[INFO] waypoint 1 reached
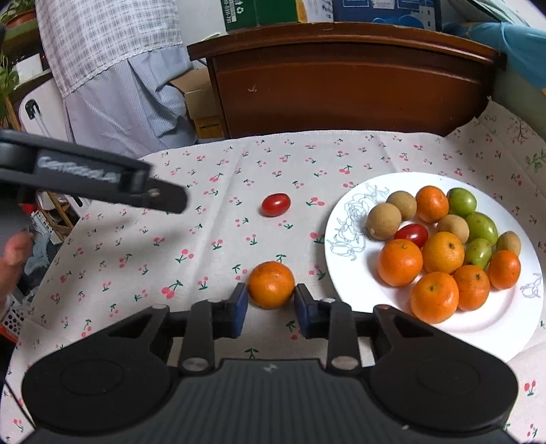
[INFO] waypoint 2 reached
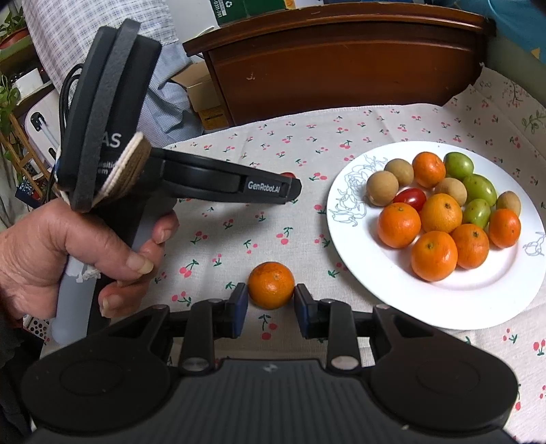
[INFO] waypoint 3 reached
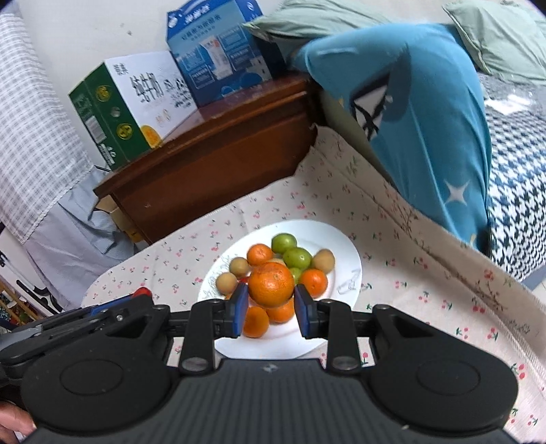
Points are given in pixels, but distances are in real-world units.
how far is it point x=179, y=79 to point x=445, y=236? About 68.9 cm
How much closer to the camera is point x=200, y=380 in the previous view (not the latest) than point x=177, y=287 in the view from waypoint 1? 14.2 cm
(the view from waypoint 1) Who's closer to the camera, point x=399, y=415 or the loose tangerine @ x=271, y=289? Point x=399, y=415
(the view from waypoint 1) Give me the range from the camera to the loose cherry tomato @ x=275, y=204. About 23.0 cm
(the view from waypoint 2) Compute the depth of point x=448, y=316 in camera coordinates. About 11.8 cm
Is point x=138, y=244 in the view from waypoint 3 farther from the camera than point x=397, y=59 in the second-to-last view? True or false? True
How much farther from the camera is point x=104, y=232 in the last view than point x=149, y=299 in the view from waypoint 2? 44.6 cm
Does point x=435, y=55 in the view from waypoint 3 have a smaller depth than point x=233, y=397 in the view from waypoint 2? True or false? False
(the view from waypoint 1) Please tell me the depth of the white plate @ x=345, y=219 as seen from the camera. About 20.4 cm
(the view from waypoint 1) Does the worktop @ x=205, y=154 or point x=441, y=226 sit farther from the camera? The worktop @ x=205, y=154
